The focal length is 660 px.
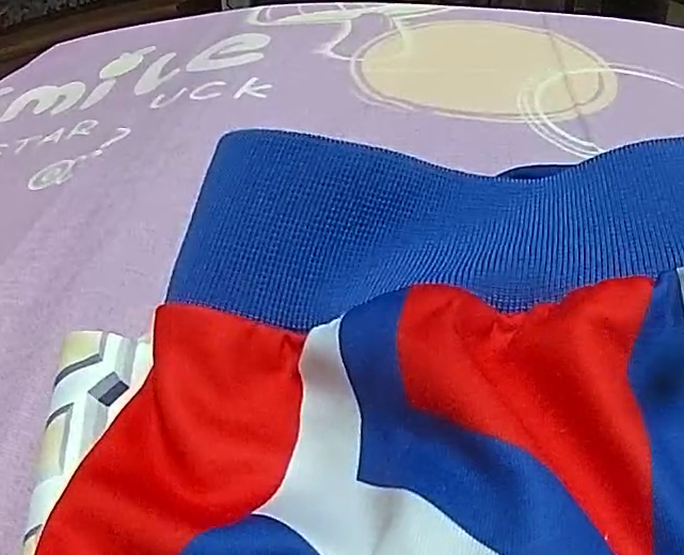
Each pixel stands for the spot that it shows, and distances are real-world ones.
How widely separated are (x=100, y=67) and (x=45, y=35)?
78.2cm

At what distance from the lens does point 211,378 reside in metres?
0.138

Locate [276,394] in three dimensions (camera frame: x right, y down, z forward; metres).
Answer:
(-0.014, 0.023, 0.135)

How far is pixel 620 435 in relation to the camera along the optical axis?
0.336 ft

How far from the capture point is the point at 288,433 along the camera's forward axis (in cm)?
12.7

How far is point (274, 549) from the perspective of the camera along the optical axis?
0.345 feet

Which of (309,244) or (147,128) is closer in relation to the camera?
(309,244)

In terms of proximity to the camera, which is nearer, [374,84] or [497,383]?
[497,383]

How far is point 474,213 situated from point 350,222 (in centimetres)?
3.0

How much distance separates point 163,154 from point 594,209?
21.9cm

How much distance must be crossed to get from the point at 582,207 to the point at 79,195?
224mm

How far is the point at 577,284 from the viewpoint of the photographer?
0.455 ft

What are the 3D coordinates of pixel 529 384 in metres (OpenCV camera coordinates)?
(0.035, 0.020, 0.117)

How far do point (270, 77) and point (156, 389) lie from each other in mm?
278

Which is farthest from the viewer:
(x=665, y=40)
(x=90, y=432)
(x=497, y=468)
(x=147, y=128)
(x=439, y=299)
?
(x=665, y=40)

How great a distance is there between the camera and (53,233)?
0.263 m

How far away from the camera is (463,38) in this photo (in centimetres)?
41.8

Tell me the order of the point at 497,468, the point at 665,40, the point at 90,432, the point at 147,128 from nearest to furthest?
the point at 497,468 < the point at 90,432 < the point at 147,128 < the point at 665,40

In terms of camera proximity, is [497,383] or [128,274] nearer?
[497,383]

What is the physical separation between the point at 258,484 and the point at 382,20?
39.9cm

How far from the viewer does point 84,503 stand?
0.117 metres

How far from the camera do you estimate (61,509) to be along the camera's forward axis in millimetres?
117

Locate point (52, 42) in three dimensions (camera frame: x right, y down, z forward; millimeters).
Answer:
(-520, -435, 1032)
